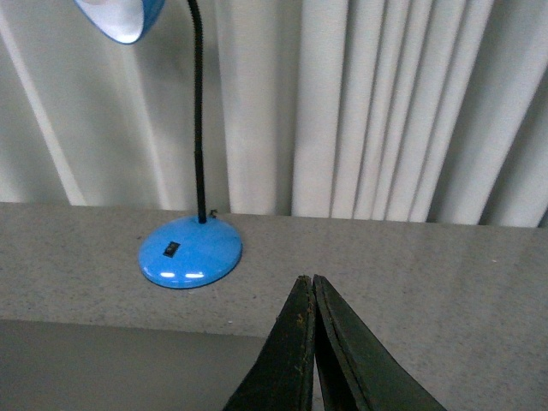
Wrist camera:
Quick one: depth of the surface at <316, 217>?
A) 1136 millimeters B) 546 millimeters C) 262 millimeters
B) 546 millimeters

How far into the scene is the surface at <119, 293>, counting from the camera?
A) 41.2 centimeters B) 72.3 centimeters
A) 41.2 centimeters

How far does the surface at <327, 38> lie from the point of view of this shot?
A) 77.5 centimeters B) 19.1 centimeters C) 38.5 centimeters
C) 38.5 centimeters

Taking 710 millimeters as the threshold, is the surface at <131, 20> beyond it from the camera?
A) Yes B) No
B) No

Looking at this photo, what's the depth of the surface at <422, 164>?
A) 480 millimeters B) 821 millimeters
A) 480 millimeters

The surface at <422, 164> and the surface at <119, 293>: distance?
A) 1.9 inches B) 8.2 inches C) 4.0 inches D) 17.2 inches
D) 17.2 inches

